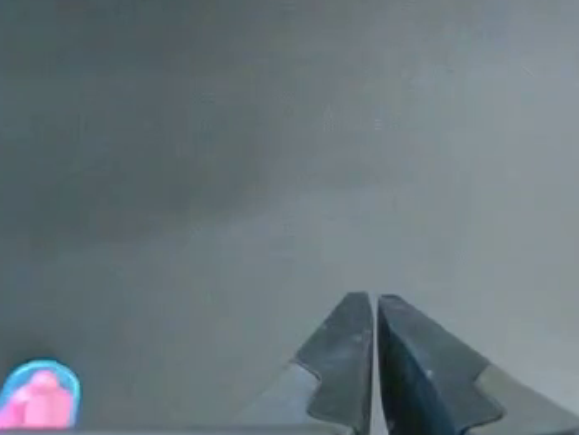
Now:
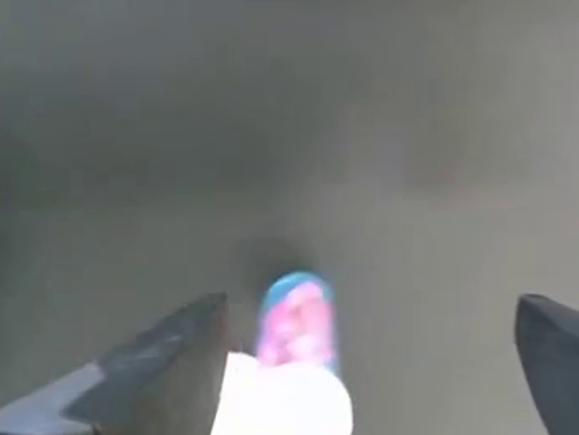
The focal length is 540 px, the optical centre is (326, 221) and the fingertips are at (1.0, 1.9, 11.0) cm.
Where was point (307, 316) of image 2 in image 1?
[33, 409]
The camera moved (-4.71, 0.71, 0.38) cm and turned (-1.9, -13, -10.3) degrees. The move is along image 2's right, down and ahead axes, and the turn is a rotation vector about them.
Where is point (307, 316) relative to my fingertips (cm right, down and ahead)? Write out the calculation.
Match in image 1: (33, 409)
Lens distortion: small
Corrected for the turn = (33, 409) rotated by (1.9, 13, 10.3) degrees = (154, 334)
Shift in x = 154 − 307 = -153 px
Pixels from centre = 154 − 326 = -172 px
Depth = (focal length × move right − pixels from centre × move ahead) / shift = (540 × (-4.71) − (-172) × 0.38) / (-153) = (-2543.4 − (-65.36)) / (-153) = -2478.04 / (-153) = 16.2 cm
Right of the camera = (x − centre x) × depth / focal length = (307 − 326) × 16.2 / 540 = -0.6 cm
Down from the camera = (y − centre y) × depth / focal length = (316 − 221) × 16.2 / 540 = 2.9 cm
Offset = (right, down, depth) − fingertips = (-0.6, 2.9, 16.2) − (1.0, 1.9, 11.0) = (-1.6, 1.0, 5.2) cm
Between the fingers? no
